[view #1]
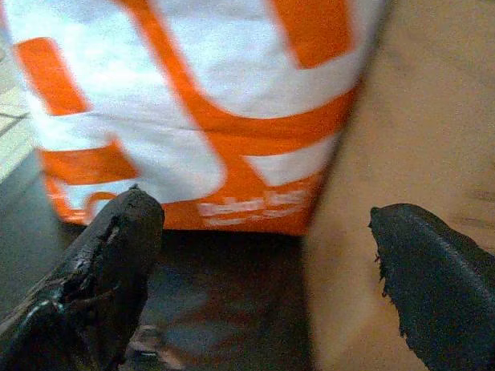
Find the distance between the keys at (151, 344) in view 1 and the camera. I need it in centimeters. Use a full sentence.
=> The camera sees the keys at (151, 344) in view 1 at a depth of 25.7cm.
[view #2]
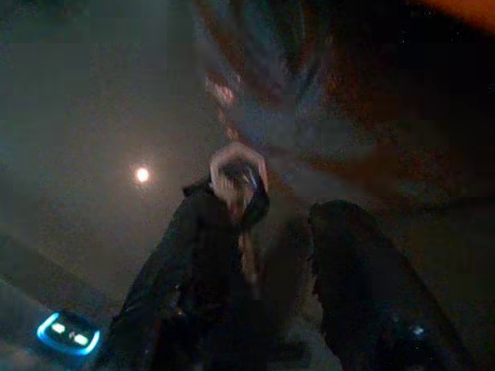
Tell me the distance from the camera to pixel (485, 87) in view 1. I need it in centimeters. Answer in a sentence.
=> The distance between the camera and pixel (485, 87) in view 1 comes out to 13.0cm.
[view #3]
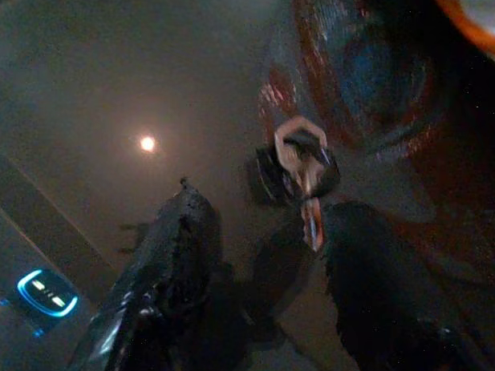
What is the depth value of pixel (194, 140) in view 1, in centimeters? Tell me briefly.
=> From the lens, pixel (194, 140) in view 1 is about 25.8cm away.
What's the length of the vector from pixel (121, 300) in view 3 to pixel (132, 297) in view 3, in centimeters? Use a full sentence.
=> The real-world distance between pixel (121, 300) in view 3 and pixel (132, 297) in view 3 is approximately 0.3cm.
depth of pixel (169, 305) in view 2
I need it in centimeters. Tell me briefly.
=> Pixel (169, 305) in view 2 appears at a camera distance of 6.0cm.
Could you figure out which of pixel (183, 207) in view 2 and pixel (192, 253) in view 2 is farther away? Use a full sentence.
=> Comparing pixel (183, 207) in view 2 with pixel (192, 253) in view 2, the object at greater depth is pixel (183, 207) in view 2.
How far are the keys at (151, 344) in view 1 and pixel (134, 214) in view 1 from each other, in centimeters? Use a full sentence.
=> The actual distance between the keys at (151, 344) in view 1 and pixel (134, 214) in view 1 is close to 21.8cm.
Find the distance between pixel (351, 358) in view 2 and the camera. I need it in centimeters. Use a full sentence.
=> Seen from the camera, pixel (351, 358) in view 2 lies at a depth of 6.2cm.
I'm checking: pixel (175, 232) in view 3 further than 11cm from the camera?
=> No
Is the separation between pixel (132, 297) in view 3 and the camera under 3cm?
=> No
